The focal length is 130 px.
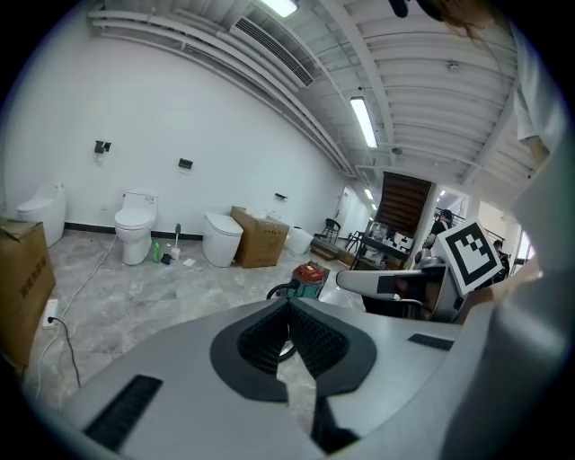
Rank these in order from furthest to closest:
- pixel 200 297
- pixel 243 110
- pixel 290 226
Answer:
pixel 290 226, pixel 243 110, pixel 200 297

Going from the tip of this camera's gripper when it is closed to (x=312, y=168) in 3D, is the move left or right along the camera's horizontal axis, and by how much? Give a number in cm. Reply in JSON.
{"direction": "right", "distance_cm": 60.5}

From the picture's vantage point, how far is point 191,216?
5.705ft

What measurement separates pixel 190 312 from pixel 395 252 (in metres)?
3.182

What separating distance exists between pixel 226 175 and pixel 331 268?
2636 millimetres

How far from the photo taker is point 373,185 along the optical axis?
4212 mm

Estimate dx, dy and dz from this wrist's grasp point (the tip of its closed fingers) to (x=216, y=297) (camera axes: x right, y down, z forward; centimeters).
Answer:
(-60.9, 51.1, 92.1)

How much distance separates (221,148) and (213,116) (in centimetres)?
47.9

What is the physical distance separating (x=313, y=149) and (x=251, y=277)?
301.4 cm

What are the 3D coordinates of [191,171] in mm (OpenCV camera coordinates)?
(-1274, -823, 1517)

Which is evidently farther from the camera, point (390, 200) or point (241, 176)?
point (390, 200)

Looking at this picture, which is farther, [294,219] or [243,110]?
[294,219]

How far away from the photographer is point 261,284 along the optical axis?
1466 millimetres

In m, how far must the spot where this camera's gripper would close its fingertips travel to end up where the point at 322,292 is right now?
1.817

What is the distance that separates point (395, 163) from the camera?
2.564m

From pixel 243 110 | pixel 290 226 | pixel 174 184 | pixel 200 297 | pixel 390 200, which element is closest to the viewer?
pixel 200 297

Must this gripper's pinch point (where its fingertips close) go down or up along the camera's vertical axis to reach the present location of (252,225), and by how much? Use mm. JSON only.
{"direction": "up", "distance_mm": 140}

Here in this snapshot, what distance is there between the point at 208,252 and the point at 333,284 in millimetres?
1857

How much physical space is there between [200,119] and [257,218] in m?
1.564

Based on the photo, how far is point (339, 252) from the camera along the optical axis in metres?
3.466

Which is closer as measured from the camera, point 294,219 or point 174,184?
point 174,184

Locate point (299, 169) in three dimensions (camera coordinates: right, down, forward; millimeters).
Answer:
(280, -1396, 2840)

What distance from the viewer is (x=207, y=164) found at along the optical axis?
5.353 ft

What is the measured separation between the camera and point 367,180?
155.88 inches

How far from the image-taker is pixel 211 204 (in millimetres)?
1884

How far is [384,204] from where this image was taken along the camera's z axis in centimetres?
402.6

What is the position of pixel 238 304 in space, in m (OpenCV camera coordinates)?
(-0.418, 0.621, 1.061)
